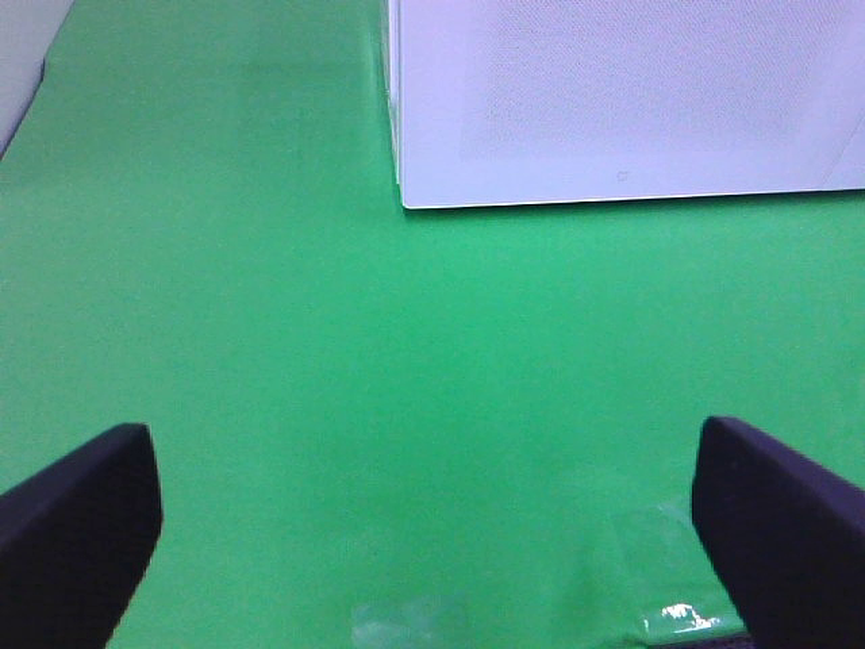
[INFO] the microwave seen at column 622, row 102 observed depth: 20in.
[INFO] the microwave seen at column 622, row 102 L/R of the gripper: Right.
[INFO] wrist frame vert delta from the tool axis to the microwave seen at column 622, row 102: Up 1in.
